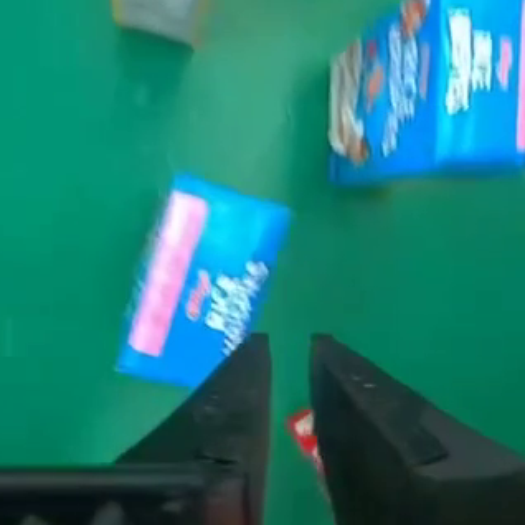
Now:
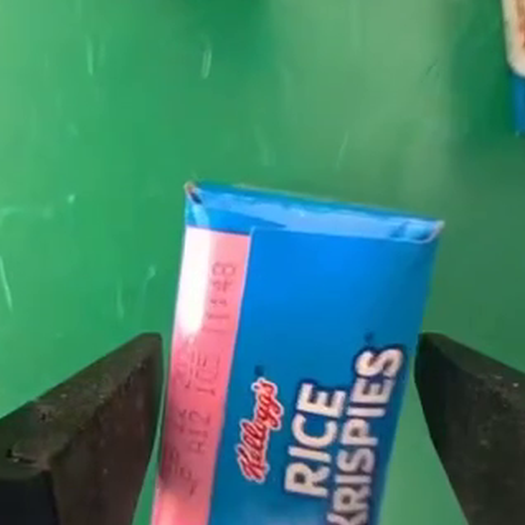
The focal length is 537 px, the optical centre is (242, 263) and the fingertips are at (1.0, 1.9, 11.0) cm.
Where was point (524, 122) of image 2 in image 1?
[332, 177]
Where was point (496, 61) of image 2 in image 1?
[321, 138]
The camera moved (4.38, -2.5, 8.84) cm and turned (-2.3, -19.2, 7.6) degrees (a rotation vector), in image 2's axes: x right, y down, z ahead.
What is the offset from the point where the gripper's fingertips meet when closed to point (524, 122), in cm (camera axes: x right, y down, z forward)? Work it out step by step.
Same point in image 1: (332, 177)
Lens distortion: small
With the camera's turn undone = (332, 177) rotated by (2.3, 19.2, -7.6) degrees = (521, 117)
Disparity in y = 117 - 122 = -5 px, too small to triangulate
Estimated depth ≈ 18.4 cm
Right of the camera ≈ 9.8 cm
Down from the camera ≈ -4.9 cm
From the fingertips = (right, down, depth) - fingertips = (9.8, -4.9, 18.4) - (1.0, 1.9, 11.0) = (8.8, -6.8, 7.4) cm
Between the fingers? no
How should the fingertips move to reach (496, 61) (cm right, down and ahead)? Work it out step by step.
Same point in image 1: (321, 138)
Lens distortion: small, but the parallax is too slight for a reliable depth
Estimated depth ≈ 19.0 cm
Right of the camera = (x - centre x) · depth / focal length = (496 - 242) · 19.0 / 537 = 9.0 cm
Down from the camera = (y - centre y) · depth / focal length = (61 - 263) · 19.0 / 537 = -7.1 cm
From the fingertips = (right, down, depth) - fingertips = (9.0, -7.1, 19.0) - (1.0, 1.9, 11.0) = (8.0, -9.0, 8.0) cm
Between the fingers? no
